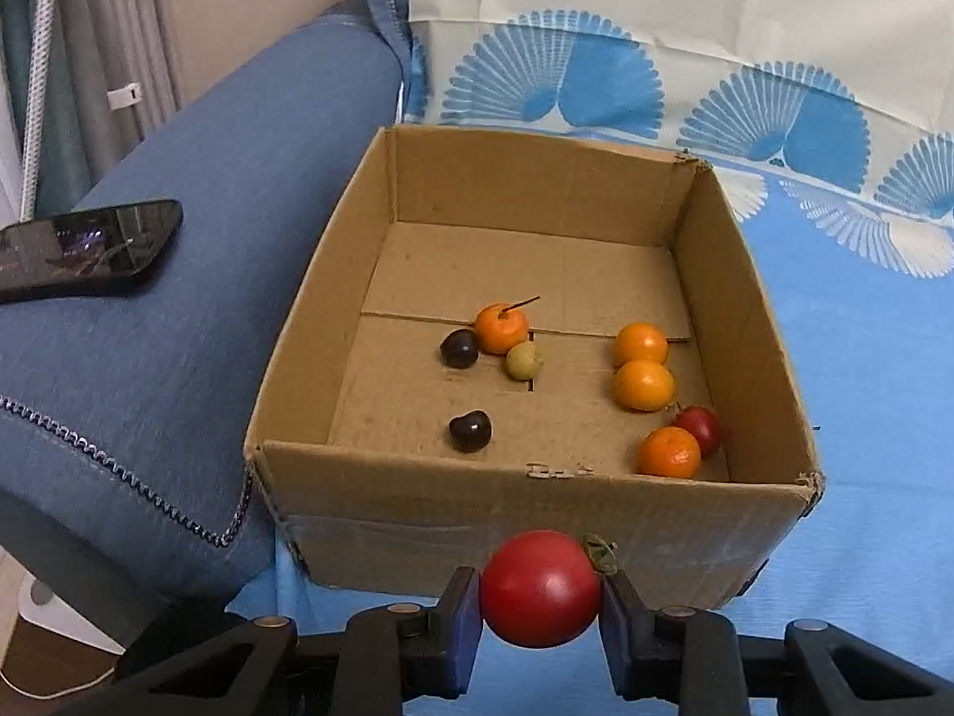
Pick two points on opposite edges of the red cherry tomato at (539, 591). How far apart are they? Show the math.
True size ≈ 2.8 cm
Endpoints: (539, 531), (539, 647)
Size in the image = 647 - 531 = 116 px
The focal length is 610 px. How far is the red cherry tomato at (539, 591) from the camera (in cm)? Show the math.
Depth = focal length * true size / size in the image = 610 * 2.8 / 116 = 14.7 cm
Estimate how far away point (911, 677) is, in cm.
7.4
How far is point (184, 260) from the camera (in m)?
0.311
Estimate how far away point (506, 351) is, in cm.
44.2
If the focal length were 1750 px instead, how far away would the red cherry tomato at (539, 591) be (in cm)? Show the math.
Depth = focal length * true size / size in the image = 1750 * 2.8 / 116 = 42.2 cm
